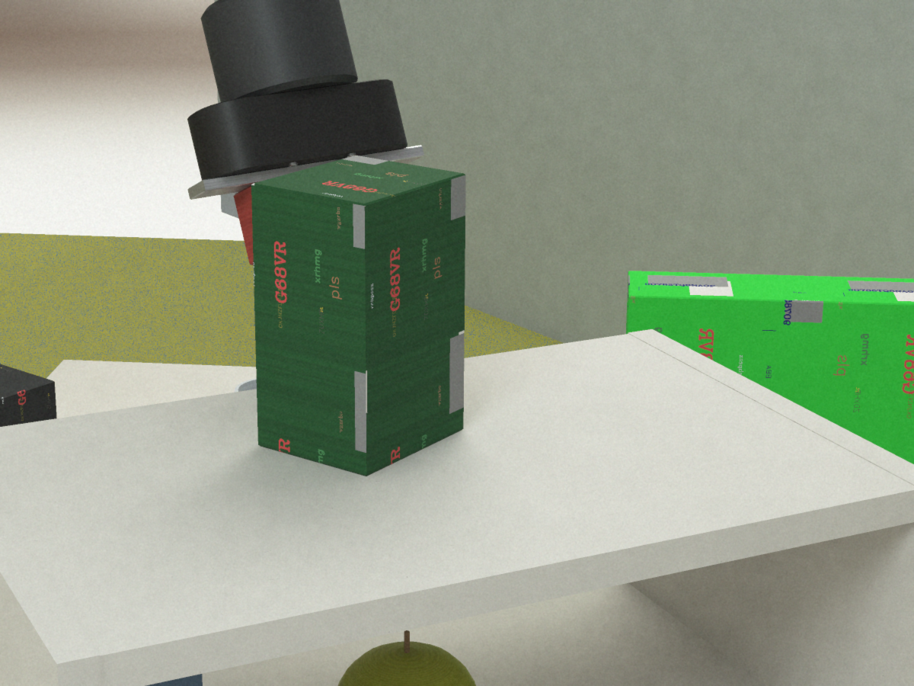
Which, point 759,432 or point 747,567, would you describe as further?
point 747,567

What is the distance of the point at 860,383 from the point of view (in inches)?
45.30

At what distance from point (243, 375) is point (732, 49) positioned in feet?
8.848

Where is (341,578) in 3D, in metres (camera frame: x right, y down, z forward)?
(-0.045, 0.092, 0.743)

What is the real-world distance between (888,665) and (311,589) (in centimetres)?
29.5

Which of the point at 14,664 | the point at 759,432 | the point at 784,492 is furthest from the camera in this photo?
the point at 759,432

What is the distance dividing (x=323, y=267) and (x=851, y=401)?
1.471 ft

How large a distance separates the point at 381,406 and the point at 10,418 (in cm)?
49.0

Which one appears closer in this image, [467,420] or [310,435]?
[310,435]

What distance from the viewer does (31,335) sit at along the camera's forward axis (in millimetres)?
5096

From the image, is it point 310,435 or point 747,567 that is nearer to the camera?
point 310,435

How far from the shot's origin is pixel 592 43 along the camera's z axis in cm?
476.0

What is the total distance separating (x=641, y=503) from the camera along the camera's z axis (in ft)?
2.681

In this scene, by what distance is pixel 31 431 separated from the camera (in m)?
0.895

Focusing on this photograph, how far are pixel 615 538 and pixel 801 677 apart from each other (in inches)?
8.12

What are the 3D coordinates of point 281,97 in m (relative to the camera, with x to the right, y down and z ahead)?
(-0.089, -0.124, 0.958)

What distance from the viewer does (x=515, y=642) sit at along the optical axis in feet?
3.317

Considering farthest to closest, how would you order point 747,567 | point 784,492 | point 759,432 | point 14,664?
point 747,567, point 759,432, point 784,492, point 14,664

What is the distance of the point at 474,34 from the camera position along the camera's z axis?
5135mm

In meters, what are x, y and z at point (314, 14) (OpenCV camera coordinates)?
(-0.072, -0.167, 0.961)

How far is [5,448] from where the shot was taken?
2.865ft

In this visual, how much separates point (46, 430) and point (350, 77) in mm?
239

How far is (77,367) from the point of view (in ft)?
6.371
